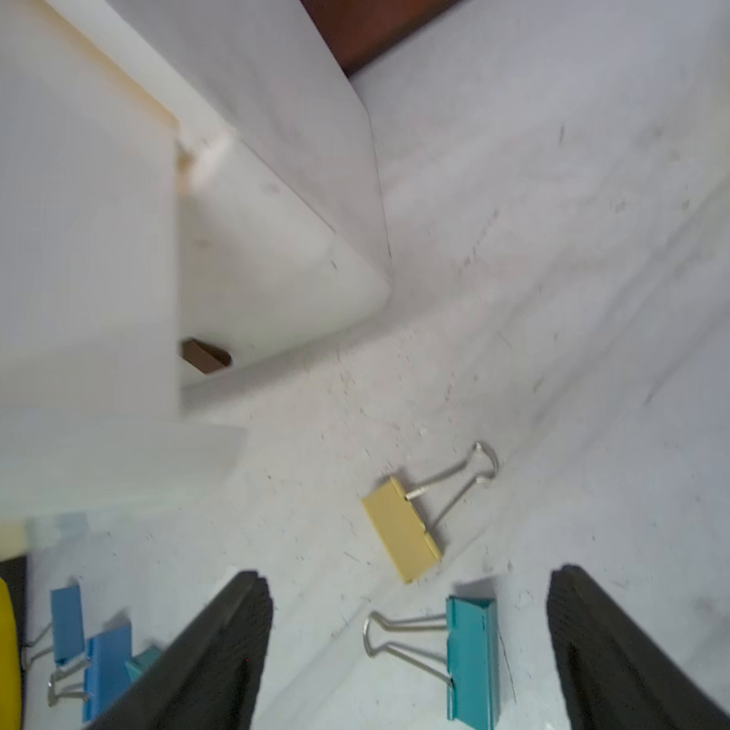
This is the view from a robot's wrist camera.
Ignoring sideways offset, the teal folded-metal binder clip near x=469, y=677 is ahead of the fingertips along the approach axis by 0.054 meters.
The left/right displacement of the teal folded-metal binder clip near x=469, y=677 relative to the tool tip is 0.032 meters right.
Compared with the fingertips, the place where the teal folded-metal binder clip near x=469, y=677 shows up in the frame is lower.
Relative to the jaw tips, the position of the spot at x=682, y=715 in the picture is lower.
